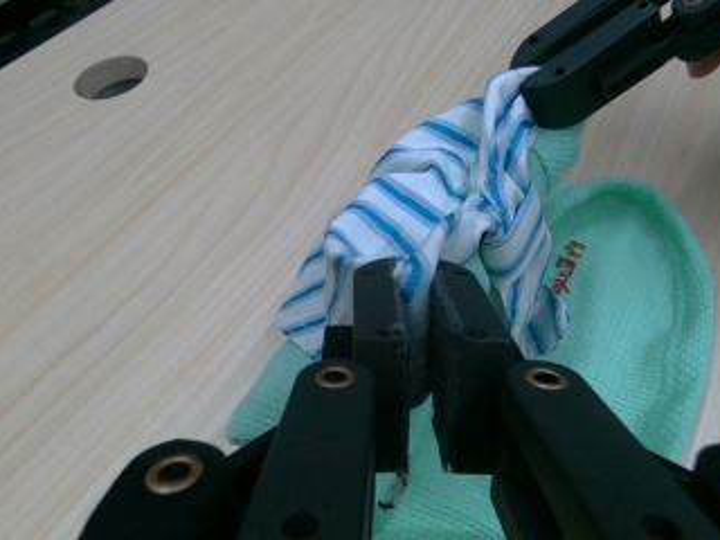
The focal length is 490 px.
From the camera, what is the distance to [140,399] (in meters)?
0.194

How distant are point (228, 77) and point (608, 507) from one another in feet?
1.064

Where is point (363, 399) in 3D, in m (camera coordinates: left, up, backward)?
(0.000, -0.017, -0.065)

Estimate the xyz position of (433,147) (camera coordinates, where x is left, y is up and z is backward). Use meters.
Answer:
(-0.020, 0.033, -0.131)

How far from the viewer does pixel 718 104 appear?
0.264m

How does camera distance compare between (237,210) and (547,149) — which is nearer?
(547,149)

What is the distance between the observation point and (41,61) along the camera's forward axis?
34.4 cm

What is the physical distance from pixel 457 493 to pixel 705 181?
19.3cm

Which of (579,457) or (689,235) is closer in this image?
(579,457)

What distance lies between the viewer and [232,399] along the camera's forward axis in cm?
19.1

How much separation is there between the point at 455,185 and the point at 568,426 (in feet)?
0.229

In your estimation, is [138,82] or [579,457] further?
[138,82]

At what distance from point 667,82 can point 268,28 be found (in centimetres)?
25.9

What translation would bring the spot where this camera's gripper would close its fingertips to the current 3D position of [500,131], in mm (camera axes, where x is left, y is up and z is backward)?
(-26, 43, -16)

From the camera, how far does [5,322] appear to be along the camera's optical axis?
22.1cm

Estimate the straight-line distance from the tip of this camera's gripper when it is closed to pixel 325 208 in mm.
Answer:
139

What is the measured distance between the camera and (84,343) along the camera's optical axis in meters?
0.211

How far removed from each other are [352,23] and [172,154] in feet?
0.523

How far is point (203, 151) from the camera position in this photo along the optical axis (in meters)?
0.276

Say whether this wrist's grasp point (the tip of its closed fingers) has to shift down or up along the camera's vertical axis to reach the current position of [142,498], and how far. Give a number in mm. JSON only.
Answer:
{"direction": "down", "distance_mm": 18}

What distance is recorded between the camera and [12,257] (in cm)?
24.2

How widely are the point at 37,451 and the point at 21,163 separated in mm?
181

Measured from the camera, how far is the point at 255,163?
0.266m

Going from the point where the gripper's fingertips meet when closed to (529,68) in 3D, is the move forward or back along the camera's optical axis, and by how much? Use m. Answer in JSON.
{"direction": "forward", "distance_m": 0.035}

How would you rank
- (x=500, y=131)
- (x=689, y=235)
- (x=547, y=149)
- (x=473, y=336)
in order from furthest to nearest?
1. (x=689, y=235)
2. (x=547, y=149)
3. (x=500, y=131)
4. (x=473, y=336)

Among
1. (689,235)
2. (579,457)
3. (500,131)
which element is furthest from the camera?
(689,235)

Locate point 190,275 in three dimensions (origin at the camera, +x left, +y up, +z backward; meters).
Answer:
(0.079, -0.003, -0.227)
